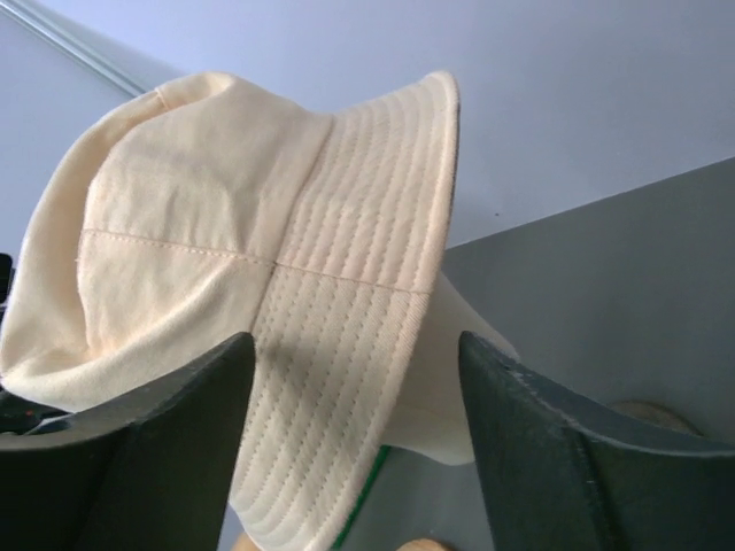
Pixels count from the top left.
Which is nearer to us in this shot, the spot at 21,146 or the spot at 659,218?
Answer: The spot at 659,218.
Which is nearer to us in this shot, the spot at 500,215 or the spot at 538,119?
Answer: The spot at 538,119.
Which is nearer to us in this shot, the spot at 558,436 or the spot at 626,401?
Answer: The spot at 558,436.
